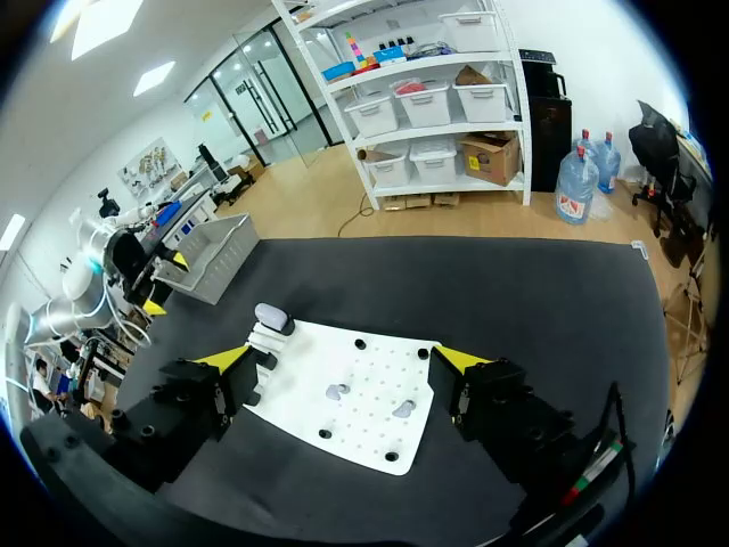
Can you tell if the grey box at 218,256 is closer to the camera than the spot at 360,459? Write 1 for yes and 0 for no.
0
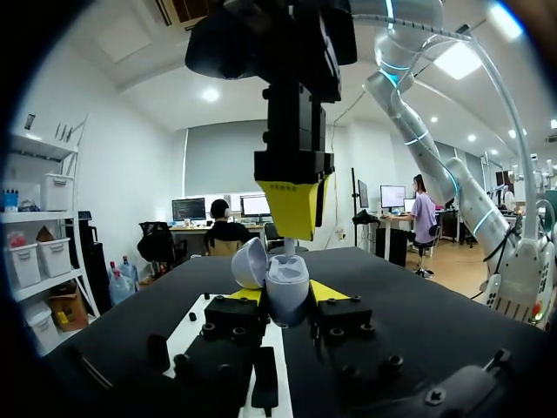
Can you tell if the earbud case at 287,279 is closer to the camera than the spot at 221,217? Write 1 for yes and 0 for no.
1
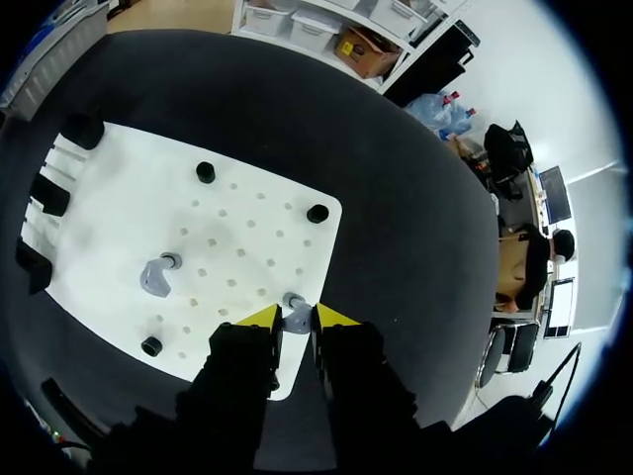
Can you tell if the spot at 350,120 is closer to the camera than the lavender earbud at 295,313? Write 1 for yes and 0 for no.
0
